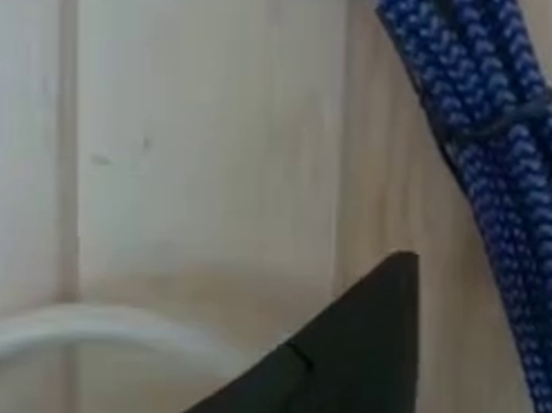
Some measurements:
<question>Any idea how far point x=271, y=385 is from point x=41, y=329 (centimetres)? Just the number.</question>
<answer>7.3</answer>
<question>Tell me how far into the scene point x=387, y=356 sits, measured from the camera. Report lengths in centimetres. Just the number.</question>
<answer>7.6</answer>
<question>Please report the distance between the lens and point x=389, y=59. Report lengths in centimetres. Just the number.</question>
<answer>10.5</answer>
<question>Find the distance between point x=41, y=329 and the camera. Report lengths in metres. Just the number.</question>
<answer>0.132</answer>
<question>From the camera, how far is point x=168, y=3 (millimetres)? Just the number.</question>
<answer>113</answer>
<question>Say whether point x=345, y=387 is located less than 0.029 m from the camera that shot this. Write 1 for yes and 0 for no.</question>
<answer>0</answer>
